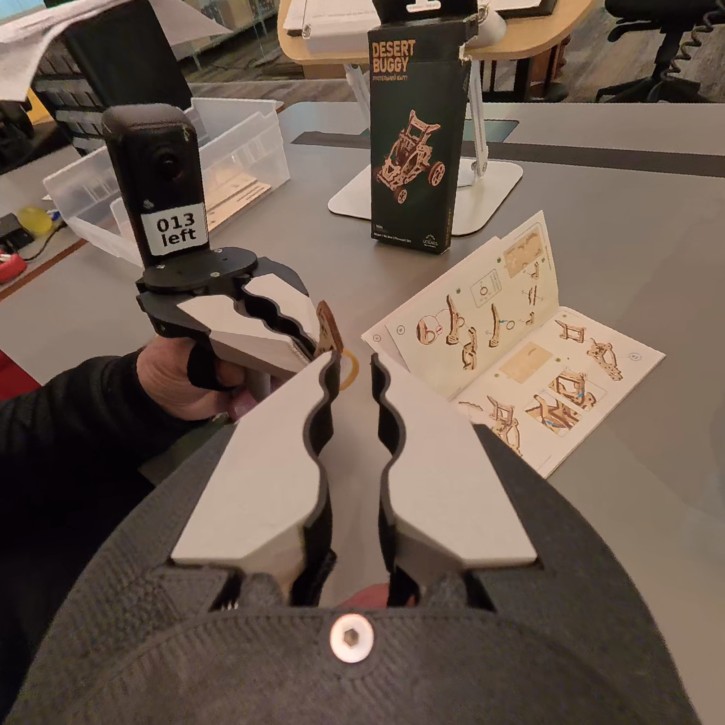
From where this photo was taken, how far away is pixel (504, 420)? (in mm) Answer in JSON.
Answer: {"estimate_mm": 272}
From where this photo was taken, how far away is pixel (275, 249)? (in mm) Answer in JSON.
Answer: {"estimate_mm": 488}
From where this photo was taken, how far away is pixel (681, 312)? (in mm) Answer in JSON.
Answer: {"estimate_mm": 307}
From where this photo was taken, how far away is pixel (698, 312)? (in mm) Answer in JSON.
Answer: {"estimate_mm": 304}
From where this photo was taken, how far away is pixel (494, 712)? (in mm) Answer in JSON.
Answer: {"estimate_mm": 40}
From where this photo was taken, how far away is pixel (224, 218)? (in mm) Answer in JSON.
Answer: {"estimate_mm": 549}
